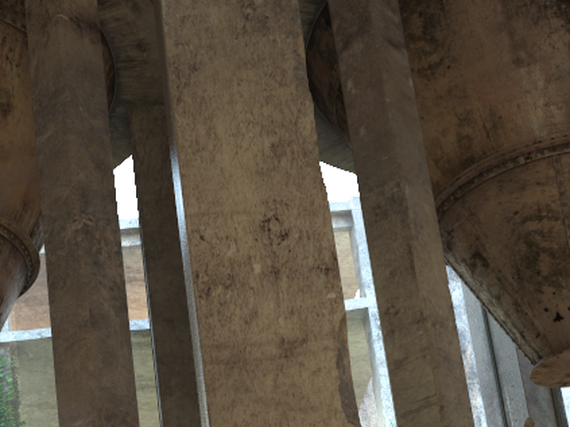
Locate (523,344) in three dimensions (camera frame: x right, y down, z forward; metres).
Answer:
(1.67, 0.90, 8.31)

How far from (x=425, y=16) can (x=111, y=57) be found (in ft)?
7.58

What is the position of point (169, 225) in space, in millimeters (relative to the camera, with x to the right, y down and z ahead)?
(-873, 99, 9153)

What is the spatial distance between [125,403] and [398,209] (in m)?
1.91

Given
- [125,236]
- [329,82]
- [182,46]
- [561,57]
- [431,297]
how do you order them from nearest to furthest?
[182,46] → [431,297] → [561,57] → [329,82] → [125,236]

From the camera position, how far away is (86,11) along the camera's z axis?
24.9 feet

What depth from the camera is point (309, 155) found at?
5364mm

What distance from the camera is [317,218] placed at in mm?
5217

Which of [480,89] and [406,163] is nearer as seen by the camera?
[406,163]

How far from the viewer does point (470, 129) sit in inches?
324

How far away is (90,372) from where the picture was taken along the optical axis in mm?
6322

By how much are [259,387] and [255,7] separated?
6.03 ft

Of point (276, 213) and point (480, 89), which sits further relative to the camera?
point (480, 89)

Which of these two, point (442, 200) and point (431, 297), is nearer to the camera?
point (431, 297)

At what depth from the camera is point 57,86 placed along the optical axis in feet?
23.7

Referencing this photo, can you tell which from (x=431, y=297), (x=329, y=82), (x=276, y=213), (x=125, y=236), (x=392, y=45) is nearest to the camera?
(x=276, y=213)

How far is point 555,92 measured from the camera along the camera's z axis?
26.4 feet

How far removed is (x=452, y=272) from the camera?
1991 inches

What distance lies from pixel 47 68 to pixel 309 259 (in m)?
2.85

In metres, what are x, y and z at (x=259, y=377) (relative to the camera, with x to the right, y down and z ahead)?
(-0.11, 0.66, 4.84)

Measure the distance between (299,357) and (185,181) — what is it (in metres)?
0.94

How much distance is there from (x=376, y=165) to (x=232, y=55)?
1.79 metres

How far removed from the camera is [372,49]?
7449mm
